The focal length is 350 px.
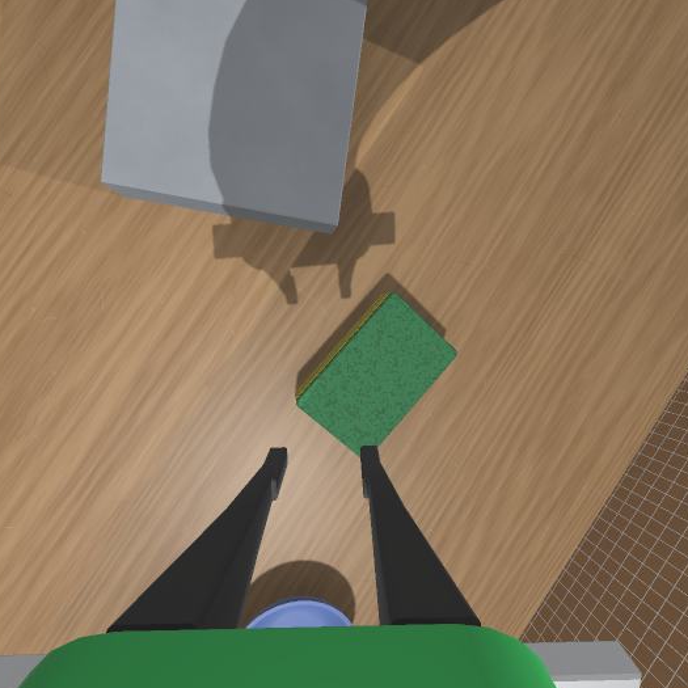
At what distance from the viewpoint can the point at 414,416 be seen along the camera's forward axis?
0.28 meters

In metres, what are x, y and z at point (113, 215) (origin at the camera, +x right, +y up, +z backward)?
(-0.148, 0.083, -0.229)

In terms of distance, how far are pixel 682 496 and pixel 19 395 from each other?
74.2 cm

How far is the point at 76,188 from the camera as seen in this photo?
224mm

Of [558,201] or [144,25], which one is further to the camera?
[558,201]

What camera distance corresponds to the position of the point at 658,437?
54.5 centimetres

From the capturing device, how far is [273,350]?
10.04 inches

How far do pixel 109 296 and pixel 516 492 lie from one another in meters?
0.35

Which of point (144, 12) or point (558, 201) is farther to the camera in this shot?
point (558, 201)

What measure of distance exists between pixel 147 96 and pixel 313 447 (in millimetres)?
244

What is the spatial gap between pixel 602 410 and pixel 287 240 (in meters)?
0.30

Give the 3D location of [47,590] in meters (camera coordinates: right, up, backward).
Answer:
(-0.202, -0.169, -0.247)

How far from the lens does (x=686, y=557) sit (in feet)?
1.45

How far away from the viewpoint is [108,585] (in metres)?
0.25

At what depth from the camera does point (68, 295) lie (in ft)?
0.75

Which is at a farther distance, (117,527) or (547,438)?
(547,438)

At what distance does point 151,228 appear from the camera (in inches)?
9.19
